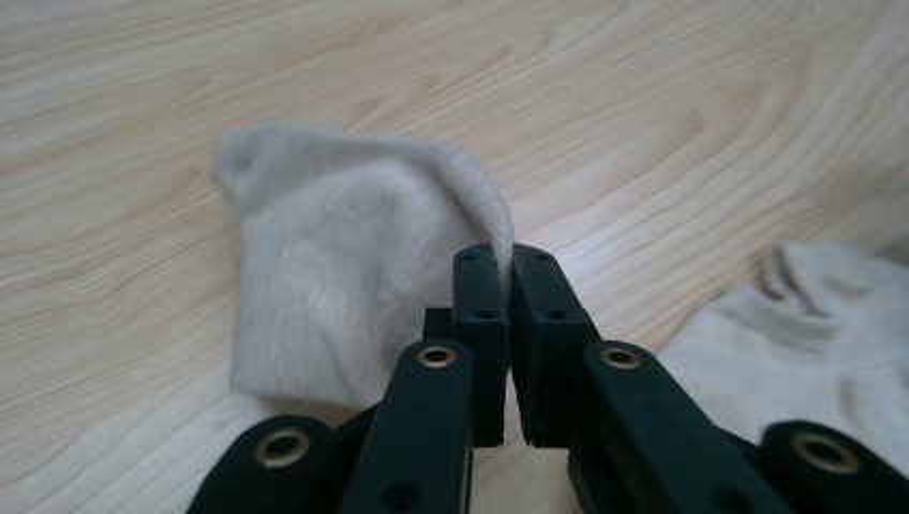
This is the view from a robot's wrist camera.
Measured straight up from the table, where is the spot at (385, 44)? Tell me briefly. Measured up from the table, the spot at (385, 44) is at 0.0 cm.
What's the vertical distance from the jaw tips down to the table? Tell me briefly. To bring its tips level with the table, the hand must descend 5.4 cm.
